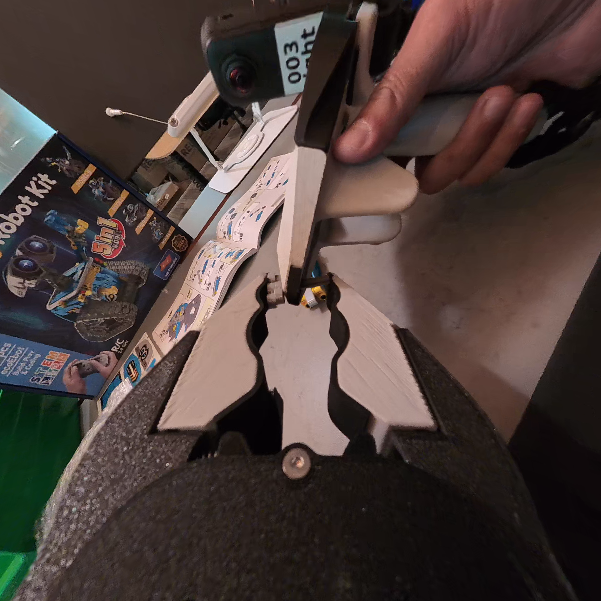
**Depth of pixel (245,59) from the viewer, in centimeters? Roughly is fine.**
about 16 cm

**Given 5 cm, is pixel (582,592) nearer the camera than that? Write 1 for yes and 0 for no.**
0

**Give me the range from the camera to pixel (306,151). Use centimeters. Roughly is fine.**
about 11 cm

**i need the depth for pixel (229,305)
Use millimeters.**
about 106 mm

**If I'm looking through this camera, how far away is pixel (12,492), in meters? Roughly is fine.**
about 0.26 m

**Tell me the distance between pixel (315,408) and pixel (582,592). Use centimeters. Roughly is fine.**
about 13 cm

